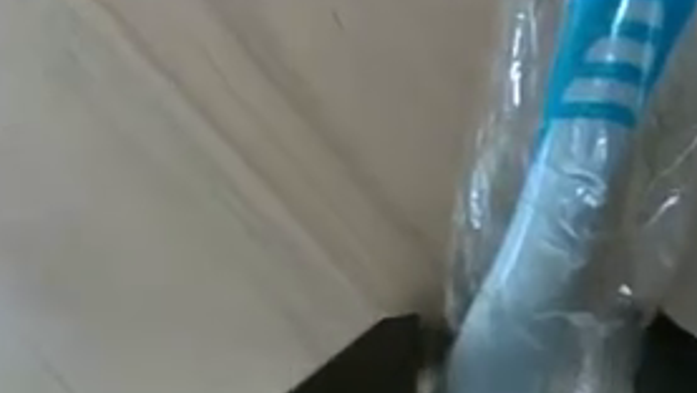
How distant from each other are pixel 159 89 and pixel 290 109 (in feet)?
0.043

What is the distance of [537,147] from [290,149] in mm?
25

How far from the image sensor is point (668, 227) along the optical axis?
83 mm

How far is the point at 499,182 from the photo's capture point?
8.4cm

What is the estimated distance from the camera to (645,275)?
85 mm

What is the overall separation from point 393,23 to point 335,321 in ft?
0.110

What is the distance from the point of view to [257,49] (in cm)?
8.4

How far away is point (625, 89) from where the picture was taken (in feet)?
0.245

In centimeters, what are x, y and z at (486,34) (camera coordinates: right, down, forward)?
(1.4, -1.6, 8.1)

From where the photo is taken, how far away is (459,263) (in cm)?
8.9

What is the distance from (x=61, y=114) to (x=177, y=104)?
0.039ft

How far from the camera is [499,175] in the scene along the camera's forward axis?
0.083 metres

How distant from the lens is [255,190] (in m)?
0.088

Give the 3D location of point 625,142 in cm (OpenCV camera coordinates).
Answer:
(2.7, -0.5, 7.7)

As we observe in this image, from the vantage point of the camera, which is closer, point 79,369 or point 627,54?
point 627,54

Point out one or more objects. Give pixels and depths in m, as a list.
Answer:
- blue-and-white toothbrush (592, 94): 0.075 m

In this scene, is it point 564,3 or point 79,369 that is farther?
point 79,369
